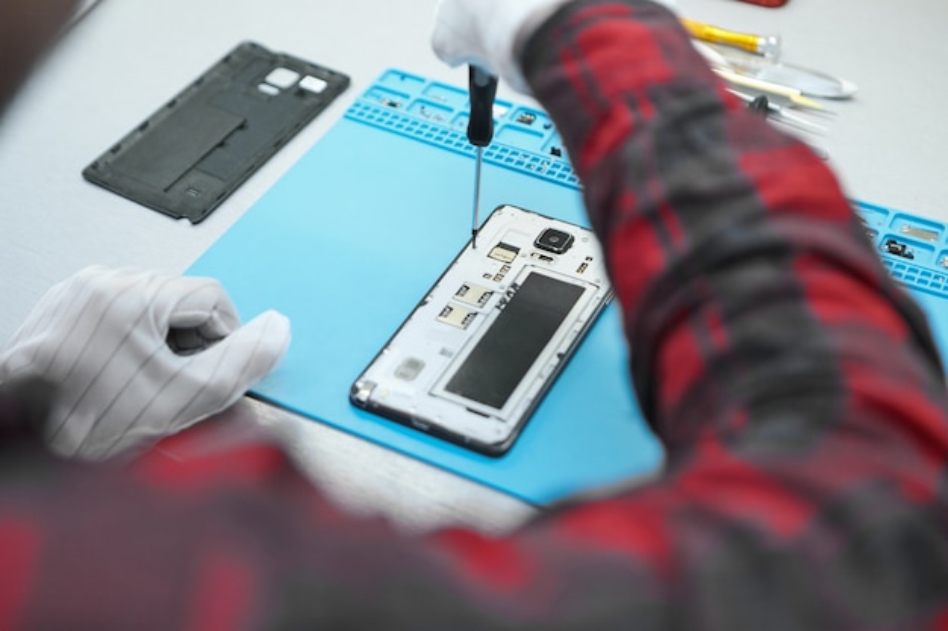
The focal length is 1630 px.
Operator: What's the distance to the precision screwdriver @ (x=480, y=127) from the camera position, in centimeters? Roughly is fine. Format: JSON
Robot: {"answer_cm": 84}
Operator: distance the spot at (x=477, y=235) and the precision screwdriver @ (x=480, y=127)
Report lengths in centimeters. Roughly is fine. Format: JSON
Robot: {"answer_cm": 7}
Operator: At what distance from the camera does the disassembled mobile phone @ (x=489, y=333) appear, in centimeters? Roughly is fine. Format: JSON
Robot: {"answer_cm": 83}
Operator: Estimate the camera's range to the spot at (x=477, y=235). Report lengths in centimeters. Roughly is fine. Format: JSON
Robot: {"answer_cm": 88}
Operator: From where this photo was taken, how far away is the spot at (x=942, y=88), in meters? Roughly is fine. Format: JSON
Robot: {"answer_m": 0.99}
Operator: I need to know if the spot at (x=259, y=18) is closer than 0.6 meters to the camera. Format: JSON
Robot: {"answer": false}
